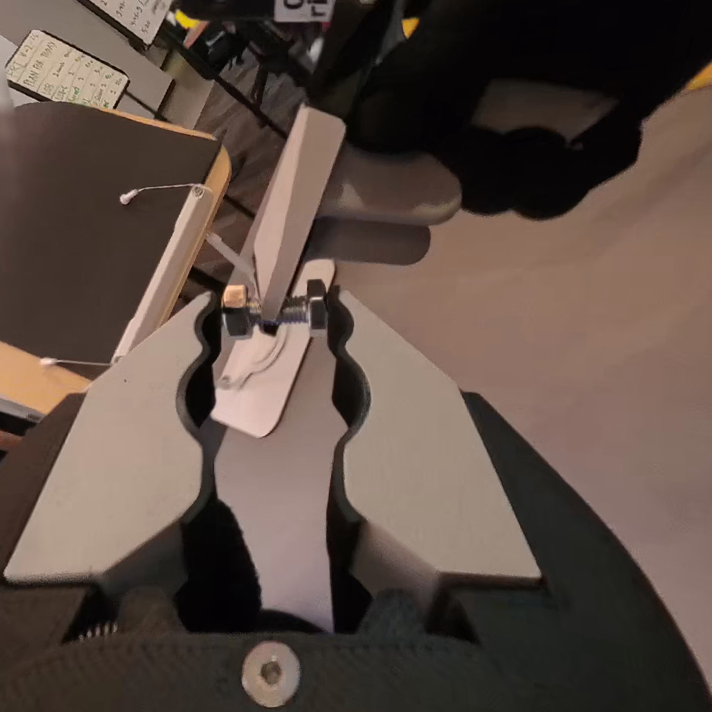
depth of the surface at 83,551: 60 mm
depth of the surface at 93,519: 64 mm
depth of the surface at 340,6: 140 mm
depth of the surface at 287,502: 454 mm
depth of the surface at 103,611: 59 mm
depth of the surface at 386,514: 72 mm
